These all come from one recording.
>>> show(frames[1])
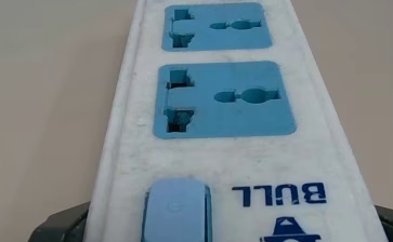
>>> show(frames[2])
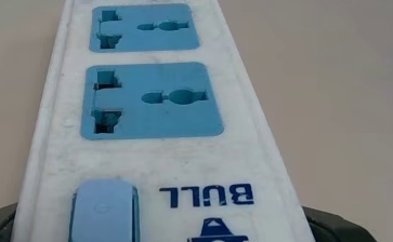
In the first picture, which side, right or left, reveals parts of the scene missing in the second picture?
left
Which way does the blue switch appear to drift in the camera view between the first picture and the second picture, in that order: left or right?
left
